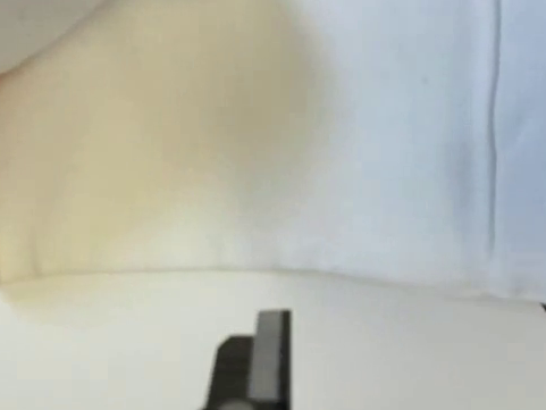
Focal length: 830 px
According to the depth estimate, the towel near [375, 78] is 235mm from the camera.
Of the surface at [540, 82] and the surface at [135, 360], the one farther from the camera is the surface at [135, 360].
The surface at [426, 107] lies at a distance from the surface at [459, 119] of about 10mm.
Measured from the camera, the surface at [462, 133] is 234mm away.
